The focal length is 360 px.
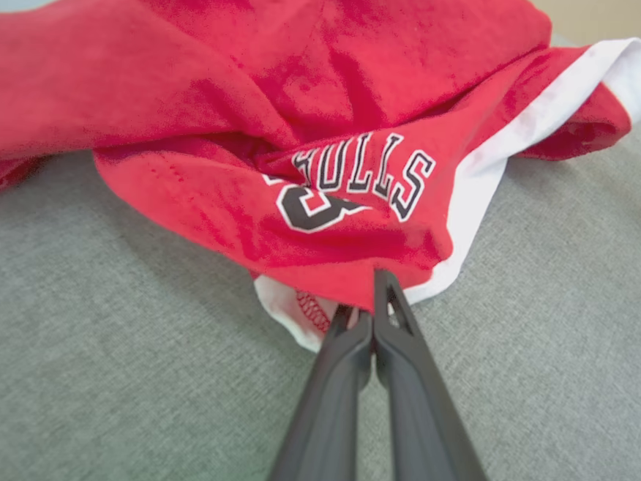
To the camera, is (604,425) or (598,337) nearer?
(604,425)

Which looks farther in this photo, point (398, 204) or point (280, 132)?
point (280, 132)

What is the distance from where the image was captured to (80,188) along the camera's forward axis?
0.17 meters

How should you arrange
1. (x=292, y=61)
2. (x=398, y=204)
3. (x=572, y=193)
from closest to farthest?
(x=398, y=204) < (x=292, y=61) < (x=572, y=193)

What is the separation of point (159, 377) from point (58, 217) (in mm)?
85

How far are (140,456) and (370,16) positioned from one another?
167mm

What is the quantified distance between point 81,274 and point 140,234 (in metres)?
0.02

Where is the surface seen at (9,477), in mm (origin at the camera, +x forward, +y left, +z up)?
(98, 80, -61)

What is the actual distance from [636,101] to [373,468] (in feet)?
0.63

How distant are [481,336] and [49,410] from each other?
0.468 feet

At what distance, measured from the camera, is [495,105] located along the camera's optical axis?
141mm

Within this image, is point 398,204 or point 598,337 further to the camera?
point 598,337

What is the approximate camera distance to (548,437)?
0.386 feet

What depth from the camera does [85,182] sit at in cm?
16.7

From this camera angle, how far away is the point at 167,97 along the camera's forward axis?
123 millimetres

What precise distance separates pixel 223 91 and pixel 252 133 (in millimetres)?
17

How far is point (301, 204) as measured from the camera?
0.384ft

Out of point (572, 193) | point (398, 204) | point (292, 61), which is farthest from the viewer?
point (572, 193)

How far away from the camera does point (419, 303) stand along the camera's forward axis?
0.14 metres

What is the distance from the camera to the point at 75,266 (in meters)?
0.14

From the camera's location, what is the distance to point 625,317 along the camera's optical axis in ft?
0.49

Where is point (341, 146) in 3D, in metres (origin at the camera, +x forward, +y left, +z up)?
(0.130, -0.007, 0.034)

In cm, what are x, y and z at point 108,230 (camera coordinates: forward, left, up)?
(15.1, 8.3, 0.4)
